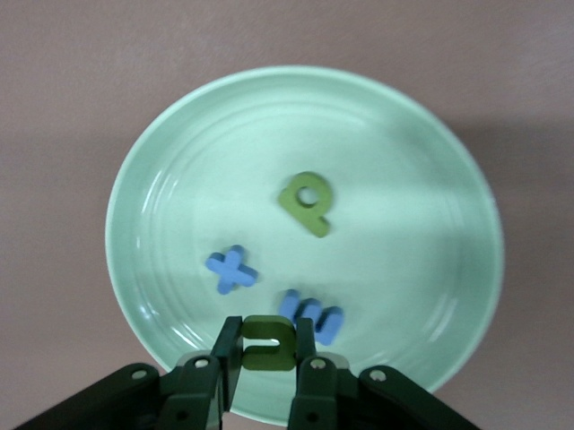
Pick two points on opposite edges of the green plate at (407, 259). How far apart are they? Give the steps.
True size ≈ 18.9 cm
Opposite edges: (108, 207), (502, 238)
Size in the image = √((502 - 108)² + (238 - 207)²) = 395 px
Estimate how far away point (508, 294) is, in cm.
19.2
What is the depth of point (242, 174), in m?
0.186
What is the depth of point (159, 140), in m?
0.169
